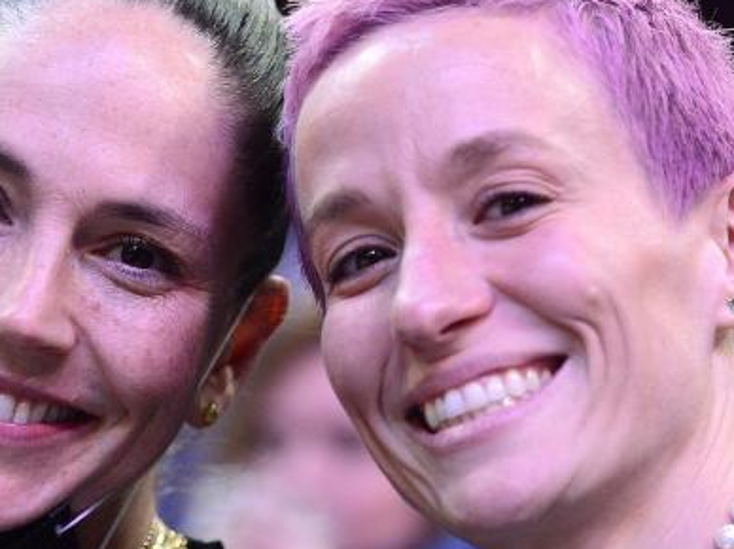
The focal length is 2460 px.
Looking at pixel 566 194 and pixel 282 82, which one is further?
pixel 282 82

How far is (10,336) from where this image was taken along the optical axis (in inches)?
80.4

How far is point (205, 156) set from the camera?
2132 millimetres

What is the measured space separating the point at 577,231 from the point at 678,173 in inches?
4.4

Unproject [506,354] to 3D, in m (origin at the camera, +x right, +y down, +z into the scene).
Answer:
(0.10, 0.06, 1.84)

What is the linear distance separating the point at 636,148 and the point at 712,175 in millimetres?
73

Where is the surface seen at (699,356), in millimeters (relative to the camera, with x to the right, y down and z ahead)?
(252, 63, 1885)

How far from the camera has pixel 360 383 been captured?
1922 mm

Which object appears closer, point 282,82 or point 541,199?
point 541,199

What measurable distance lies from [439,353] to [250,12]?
1.63 ft

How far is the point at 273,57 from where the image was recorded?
221 cm

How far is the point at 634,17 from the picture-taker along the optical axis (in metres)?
1.95

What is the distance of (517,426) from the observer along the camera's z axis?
1.83 metres

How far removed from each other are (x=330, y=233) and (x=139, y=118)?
242 mm

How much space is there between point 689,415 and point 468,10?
1.17 ft

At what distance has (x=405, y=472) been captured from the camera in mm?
1923

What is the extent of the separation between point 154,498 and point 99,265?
29cm

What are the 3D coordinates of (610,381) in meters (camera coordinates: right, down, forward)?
(0.18, 0.08, 1.84)

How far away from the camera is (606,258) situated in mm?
1834

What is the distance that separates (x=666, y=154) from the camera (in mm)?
1898
